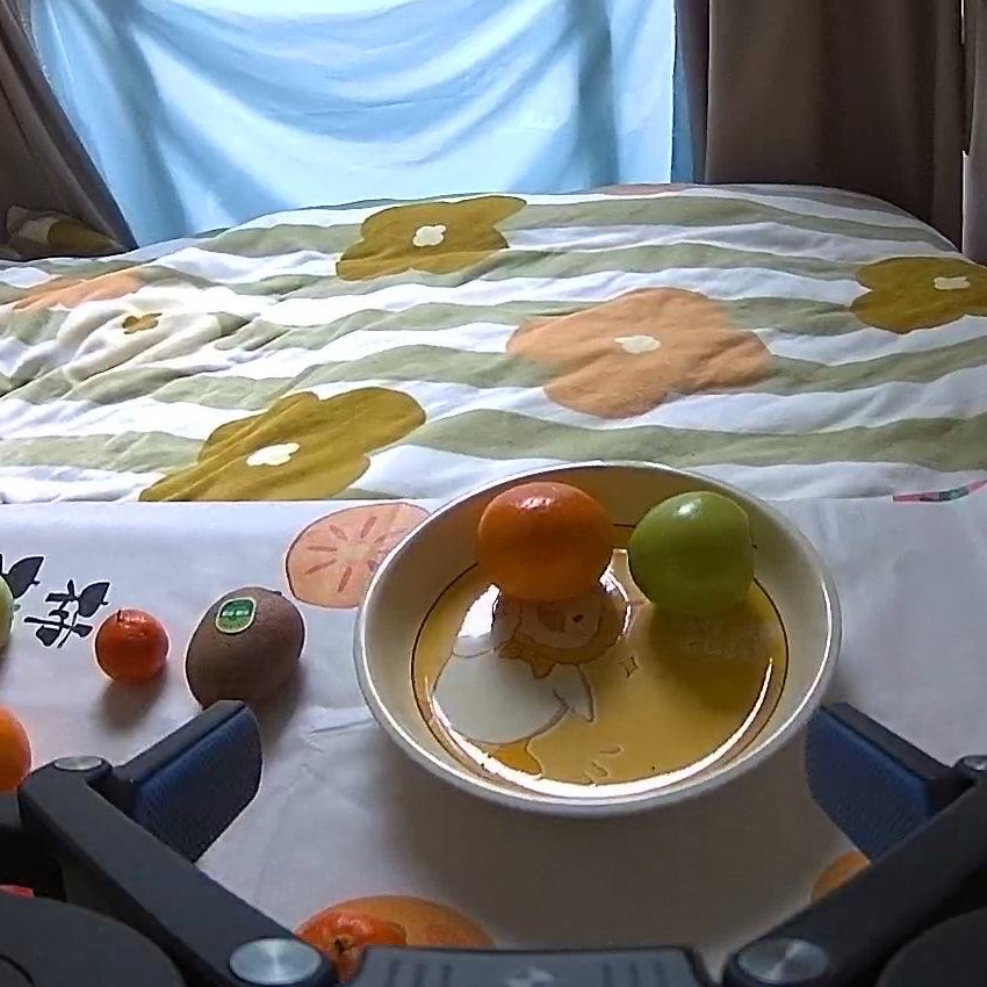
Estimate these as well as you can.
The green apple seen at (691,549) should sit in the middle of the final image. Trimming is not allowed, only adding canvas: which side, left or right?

right

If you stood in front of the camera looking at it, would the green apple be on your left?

yes

